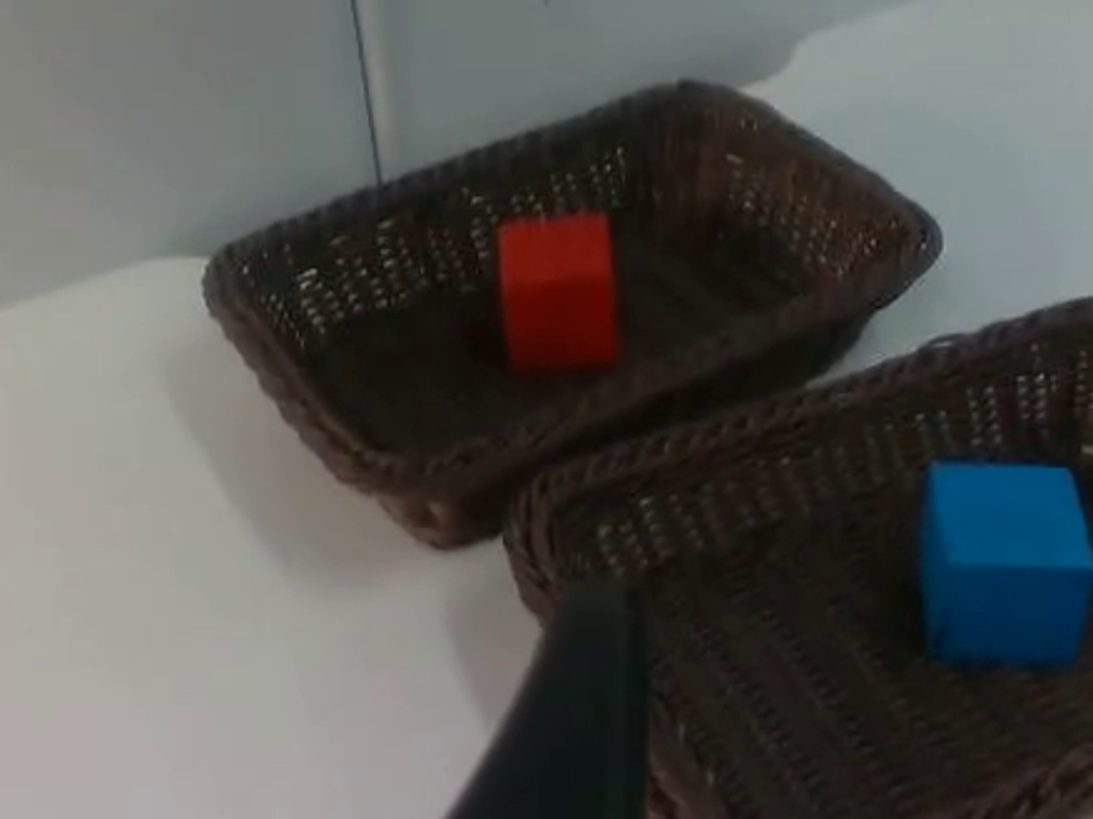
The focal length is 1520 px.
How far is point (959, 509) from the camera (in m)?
0.54
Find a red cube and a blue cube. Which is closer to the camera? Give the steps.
Red cube: at (556, 265), depth ≈ 65.9 cm
Blue cube: at (1009, 553), depth ≈ 52.1 cm
Compare the depths: 52.1 < 65.9
Closer: blue cube
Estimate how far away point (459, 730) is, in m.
0.55
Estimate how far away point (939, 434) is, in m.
0.61
